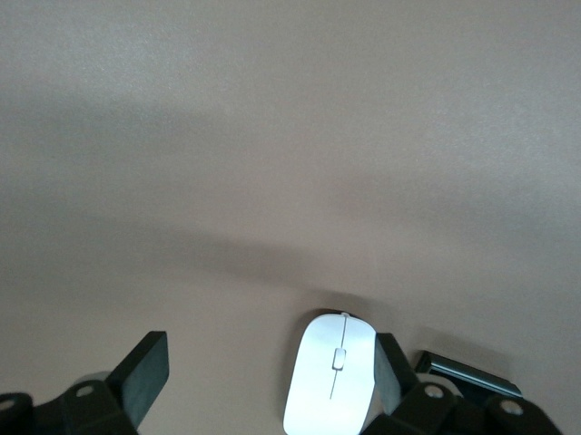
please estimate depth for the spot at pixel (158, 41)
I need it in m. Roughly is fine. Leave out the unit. 0.22
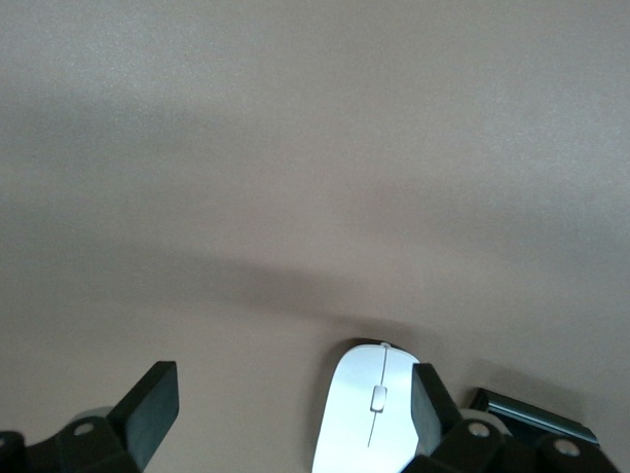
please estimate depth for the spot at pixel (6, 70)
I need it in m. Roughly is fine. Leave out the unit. 0.22
